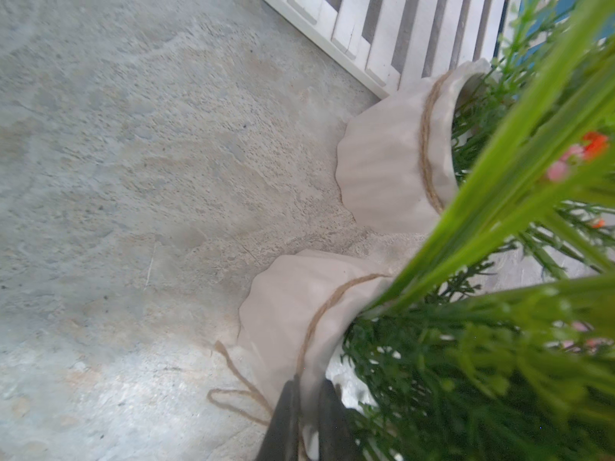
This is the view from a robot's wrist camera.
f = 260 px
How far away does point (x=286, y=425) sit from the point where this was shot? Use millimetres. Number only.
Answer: 67
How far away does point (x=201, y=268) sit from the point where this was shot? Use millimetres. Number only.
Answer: 140
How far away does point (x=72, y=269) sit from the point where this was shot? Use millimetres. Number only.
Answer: 113
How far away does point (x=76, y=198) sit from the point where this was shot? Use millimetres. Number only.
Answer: 113
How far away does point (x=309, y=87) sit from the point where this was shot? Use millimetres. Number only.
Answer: 168
